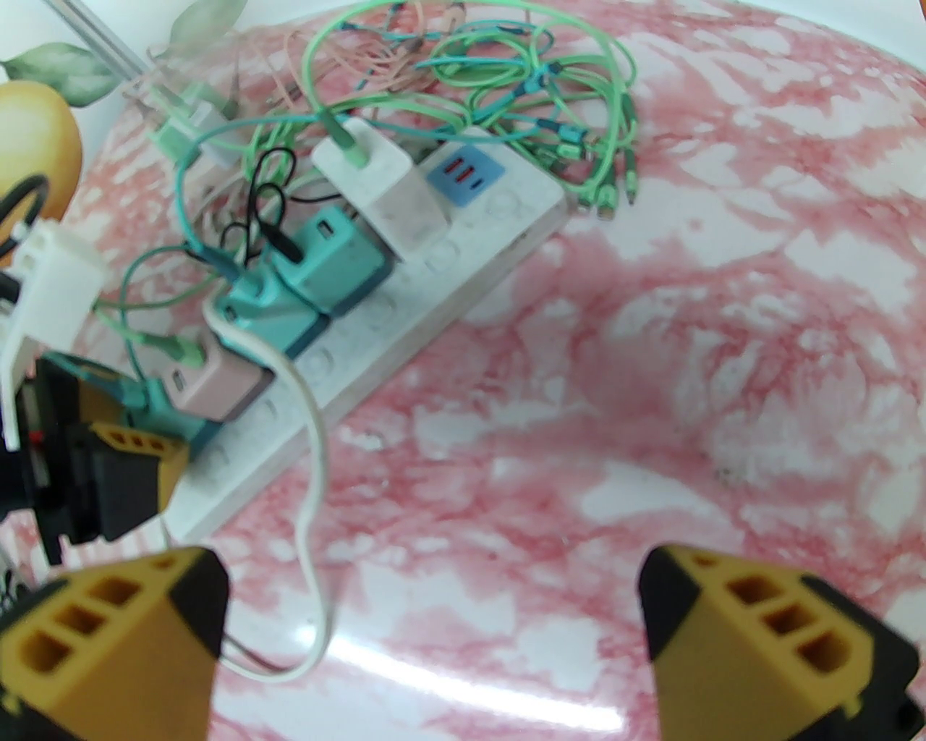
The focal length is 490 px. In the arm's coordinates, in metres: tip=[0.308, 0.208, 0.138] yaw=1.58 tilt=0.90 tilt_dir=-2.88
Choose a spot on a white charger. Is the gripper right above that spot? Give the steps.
White charger: pixel (384, 187)
Spot straight below the gripper: (527, 558)
Error right in the image ≈ -0.037 m
Error up in the image ≈ 0.149 m
Image right, in the arm's axes = (cos(yaw), sin(yaw)) = (cos(1.58), sin(1.58)) = (-0.009, 1.000)
Image up, in the arm's axes = (-sin(yaw), cos(yaw)) = (-1.000, -0.009)
Move = error right × image right + error up × image up = -0.037 × (-0.009, 1.000) + 0.149 × (-1.000, -0.009) = (-0.149, -0.038) m
New position = tip + move = (0.308, 0.208) + (-0.149, -0.038) = (0.159, 0.170) m
Length of the move = √((-0.149)² + (-0.038)²) = 0.154 m
Lined up (within 0.02 m)? 0.154 ≥ 0.02, so no
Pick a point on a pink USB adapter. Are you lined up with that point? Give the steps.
Pink USB adapter: pixel (218, 388)
Spot straight below the gripper: (527, 558)
Error right in the image ≈ -0.139 m
Error up in the image ≈ 0.080 m
Image right, in the arm's axes = (cos(yaw), sin(yaw)) = (cos(1.58), sin(1.58)) = (-0.009, 1.000)
Image up, in the arm's axes = (-sin(yaw), cos(yaw)) = (-1.000, -0.009)
Move = error right × image right + error up × image up = -0.139 × (-0.009, 1.000) + 0.080 × (-1.000, -0.009) = (-0.079, -0.140) m
New position = tip + move = (0.308, 0.208) + (-0.079, -0.140) = (0.229, 0.068) m
Length of the move = √((-0.079)² + (-0.140)²) = 0.161 m
Lined up (within 0.02 m)? 0.161 ≥ 0.02, so no
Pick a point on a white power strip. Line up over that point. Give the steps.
White power strip: pixel (450, 281)
Spot straight below the gripper: (527, 558)
Error right in the image ≈ -0.024 m
Error up in the image ≈ 0.130 m
Image right, in the arm's axes = (cos(yaw), sin(yaw)) = (cos(1.58), sin(1.58)) = (-0.009, 1.000)
Image up, in the arm's axes = (-sin(yaw), cos(yaw)) = (-1.000, -0.009)
Move = error right × image right + error up × image up = -0.024 × (-0.009, 1.000) + 0.130 × (-1.000, -0.009) = (-0.130, -0.025) m
New position = tip + move = (0.308, 0.208) + (-0.130, -0.025) = (0.178, 0.183) m
Length of the move = √((-0.130)² + (-0.025)²) = 0.132 m
Lined up to begin with (within 0.02 m)? 0.132 ≥ 0.02, so no
